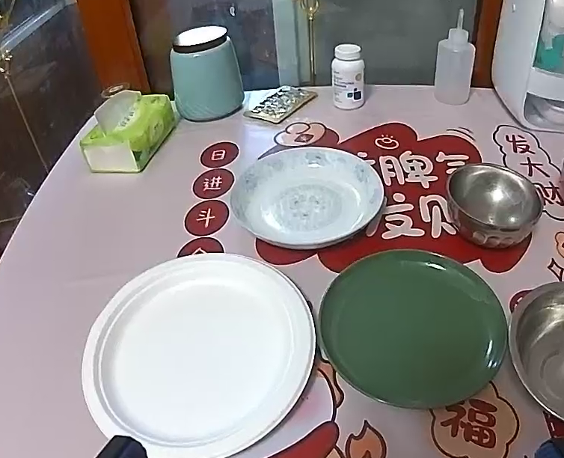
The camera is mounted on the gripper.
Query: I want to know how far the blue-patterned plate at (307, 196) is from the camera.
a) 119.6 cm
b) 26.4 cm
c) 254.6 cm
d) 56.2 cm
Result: d)
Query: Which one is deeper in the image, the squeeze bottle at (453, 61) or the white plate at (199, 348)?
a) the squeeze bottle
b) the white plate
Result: a)
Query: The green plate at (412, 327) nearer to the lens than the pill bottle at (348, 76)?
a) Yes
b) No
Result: a)
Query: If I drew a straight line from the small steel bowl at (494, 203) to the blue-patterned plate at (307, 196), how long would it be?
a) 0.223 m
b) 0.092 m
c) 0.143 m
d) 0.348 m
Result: a)
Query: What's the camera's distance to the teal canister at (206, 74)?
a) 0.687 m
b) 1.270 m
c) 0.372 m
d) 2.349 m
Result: a)
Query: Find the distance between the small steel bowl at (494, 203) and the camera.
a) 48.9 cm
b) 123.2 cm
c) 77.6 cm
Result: a)
